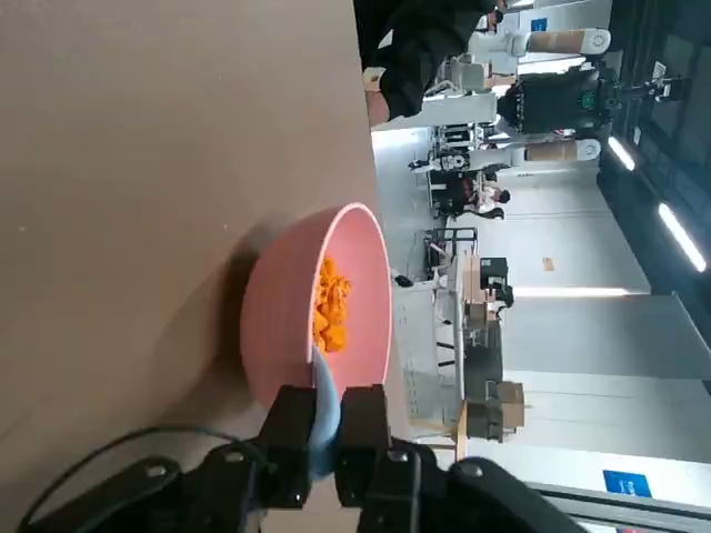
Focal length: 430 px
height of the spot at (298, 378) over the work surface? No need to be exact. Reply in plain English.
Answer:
Relative to the work surface, the height of the spot at (298, 378) is 2 inches.
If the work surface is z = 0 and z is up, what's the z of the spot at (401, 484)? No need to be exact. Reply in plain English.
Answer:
Measured up from the work surface, the spot at (401, 484) is at 4 inches.
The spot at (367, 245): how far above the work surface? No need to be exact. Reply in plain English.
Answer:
Measured up from the work surface, the spot at (367, 245) is at 2 inches.
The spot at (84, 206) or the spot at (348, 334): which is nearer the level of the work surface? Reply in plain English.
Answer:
The one that's lower is the spot at (84, 206).
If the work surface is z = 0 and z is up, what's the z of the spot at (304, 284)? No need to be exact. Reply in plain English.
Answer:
Measured up from the work surface, the spot at (304, 284) is at 2 inches.
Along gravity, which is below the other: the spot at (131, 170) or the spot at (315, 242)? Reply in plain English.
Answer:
Of the spot at (131, 170) and the spot at (315, 242), the spot at (131, 170) is lower.
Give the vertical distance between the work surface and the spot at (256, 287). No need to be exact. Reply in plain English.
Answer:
Measured up from the work surface, the spot at (256, 287) is at 1 inch.
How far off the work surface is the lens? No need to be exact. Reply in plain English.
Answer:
The lens's height over the work surface is 5 inches.
